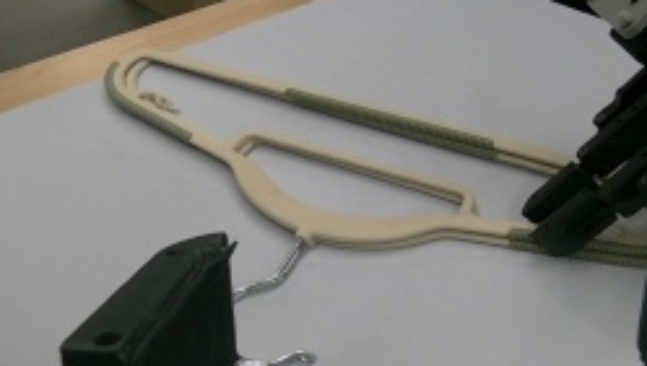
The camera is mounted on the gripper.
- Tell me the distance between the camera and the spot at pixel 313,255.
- 29.6 centimetres
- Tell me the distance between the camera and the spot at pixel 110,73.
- 42.2 centimetres
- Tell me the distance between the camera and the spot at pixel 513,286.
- 27.8 centimetres
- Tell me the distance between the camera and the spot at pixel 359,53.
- 47.2 centimetres
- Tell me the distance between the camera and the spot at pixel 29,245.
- 30.2 centimetres
